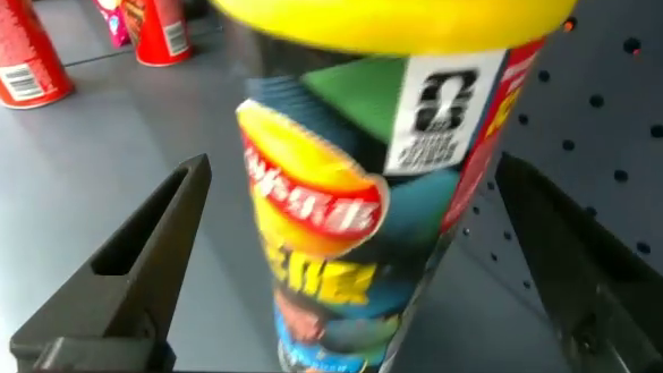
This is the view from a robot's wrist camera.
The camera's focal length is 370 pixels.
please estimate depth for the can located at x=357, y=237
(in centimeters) 8.9 centimeters
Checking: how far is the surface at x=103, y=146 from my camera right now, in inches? 13.1 inches
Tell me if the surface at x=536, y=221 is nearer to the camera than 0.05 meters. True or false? false
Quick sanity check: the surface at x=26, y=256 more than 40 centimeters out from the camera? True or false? false
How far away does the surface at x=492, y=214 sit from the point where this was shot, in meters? 0.249 meters
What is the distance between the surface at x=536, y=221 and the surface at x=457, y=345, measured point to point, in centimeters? 15.3 centimeters
